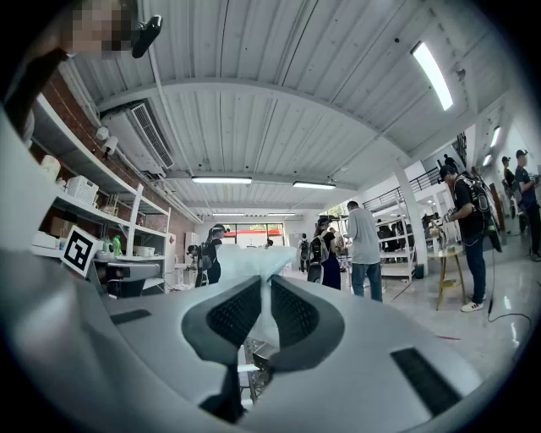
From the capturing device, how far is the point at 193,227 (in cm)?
464.8

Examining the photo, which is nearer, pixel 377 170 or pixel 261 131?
pixel 261 131

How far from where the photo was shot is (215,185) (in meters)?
3.269

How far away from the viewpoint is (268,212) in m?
4.841

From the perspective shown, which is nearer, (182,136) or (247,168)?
(182,136)

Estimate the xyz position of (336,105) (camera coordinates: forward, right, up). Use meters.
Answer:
(1.341, 0.941, 1.516)

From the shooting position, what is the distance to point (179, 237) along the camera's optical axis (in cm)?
388.3

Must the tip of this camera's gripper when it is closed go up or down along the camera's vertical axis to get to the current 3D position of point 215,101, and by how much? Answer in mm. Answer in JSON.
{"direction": "up", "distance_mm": 1494}

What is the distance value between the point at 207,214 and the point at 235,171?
2.847 m

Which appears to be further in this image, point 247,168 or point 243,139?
point 247,168

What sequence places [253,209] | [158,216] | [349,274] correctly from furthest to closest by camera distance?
[253,209]
[349,274]
[158,216]

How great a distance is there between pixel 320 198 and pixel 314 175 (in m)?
1.632

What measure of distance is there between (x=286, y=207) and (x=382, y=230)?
128.21 inches

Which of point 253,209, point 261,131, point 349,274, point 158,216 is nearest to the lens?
point 261,131

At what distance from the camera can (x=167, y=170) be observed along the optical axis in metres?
2.347

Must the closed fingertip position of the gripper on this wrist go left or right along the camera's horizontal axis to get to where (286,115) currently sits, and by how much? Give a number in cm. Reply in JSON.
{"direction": "right", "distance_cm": 25.6}

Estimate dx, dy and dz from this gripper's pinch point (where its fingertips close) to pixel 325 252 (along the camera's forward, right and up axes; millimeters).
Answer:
(1676, 853, -537)

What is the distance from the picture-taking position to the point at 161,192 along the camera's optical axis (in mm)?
2405

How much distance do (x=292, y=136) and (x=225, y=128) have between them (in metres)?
1.095

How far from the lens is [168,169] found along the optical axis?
235.0 cm

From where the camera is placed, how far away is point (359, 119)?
143.5 centimetres

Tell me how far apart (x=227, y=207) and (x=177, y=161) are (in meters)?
2.374

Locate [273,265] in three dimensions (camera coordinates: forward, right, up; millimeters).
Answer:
(105, 3, -46)

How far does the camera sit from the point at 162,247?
1.950 metres

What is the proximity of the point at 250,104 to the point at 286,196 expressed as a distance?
3134 mm

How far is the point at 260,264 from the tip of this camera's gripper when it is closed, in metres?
0.008

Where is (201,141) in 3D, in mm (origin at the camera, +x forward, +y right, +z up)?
(1853, -1161, 1223)
